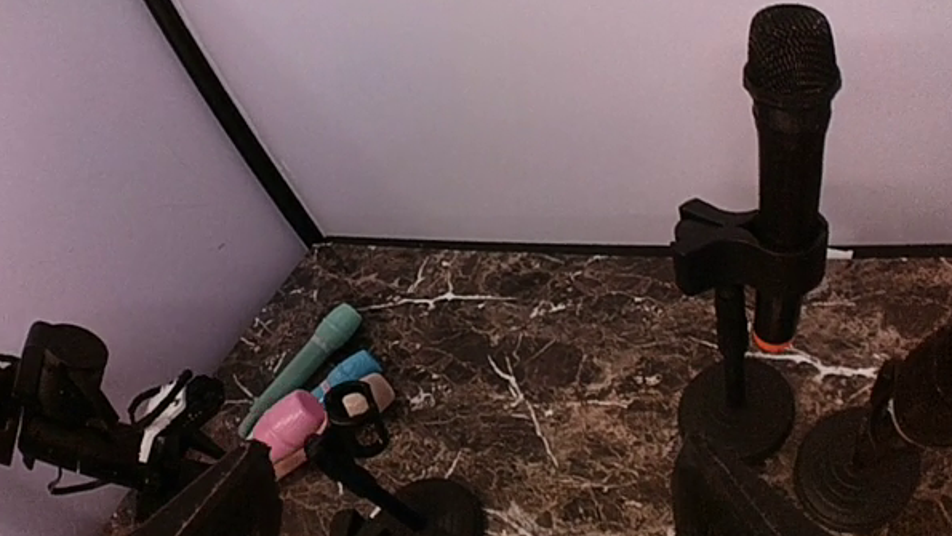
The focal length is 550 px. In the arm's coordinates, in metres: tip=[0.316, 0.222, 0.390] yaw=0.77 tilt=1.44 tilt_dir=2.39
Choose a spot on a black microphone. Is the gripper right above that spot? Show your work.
Black microphone: at (794, 79)
Going straight down, the gripper lands: below the picture
Gap right in the picture ≈ 0.140 m
Gap up in the picture ≈ 0.159 m
Picture right, in the arm's axes = (cos(yaw), sin(yaw)) = (cos(0.77), sin(0.77)) = (0.718, 0.696)
Picture up, in the arm's axes = (-sin(yaw), cos(yaw)) = (-0.696, 0.718)
Move = gap right × picture right + gap up × picture up = 0.140 × (0.718, 0.696) + 0.159 × (-0.696, 0.718) = (-0.010, 0.212) m
Target = tip + move = (0.316, 0.222) + (-0.010, 0.212) = (0.306, 0.434) m
Length of the move = √((-0.010)² + 0.212²) = 0.212 m
Lined up (within 0.02 m)? 0.212 ≥ 0.02, so no
